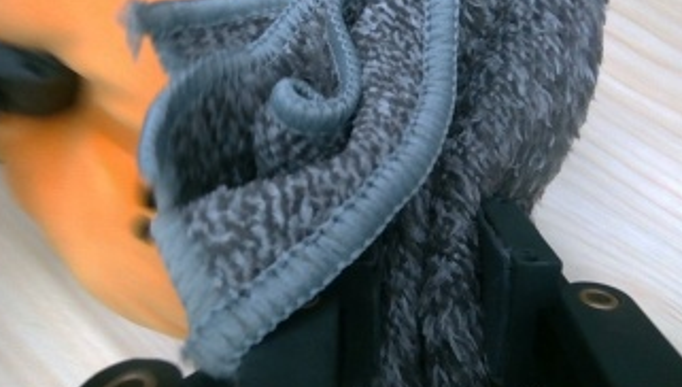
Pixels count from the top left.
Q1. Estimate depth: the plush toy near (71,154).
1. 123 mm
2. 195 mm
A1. 1.

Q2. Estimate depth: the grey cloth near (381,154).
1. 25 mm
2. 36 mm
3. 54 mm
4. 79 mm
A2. 4.

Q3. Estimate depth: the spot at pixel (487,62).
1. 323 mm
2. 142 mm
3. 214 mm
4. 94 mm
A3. 4.

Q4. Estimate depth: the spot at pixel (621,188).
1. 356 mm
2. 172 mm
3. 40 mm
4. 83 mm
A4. 2.

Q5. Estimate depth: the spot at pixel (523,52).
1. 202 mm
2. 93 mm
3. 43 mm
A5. 2.

